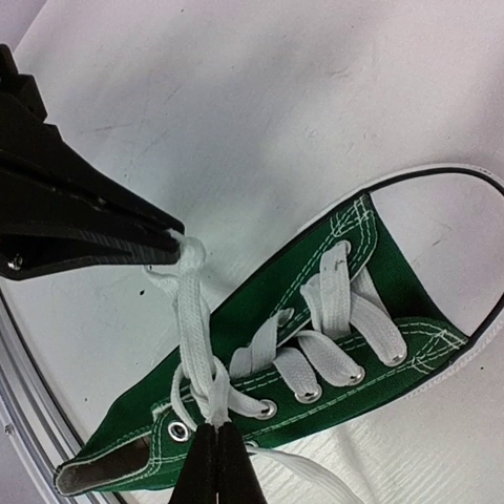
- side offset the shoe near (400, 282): 2.5 in right.
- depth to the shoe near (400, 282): 4.7 in.
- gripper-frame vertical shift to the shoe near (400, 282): 1.0 in up.
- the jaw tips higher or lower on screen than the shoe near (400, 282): Lower.
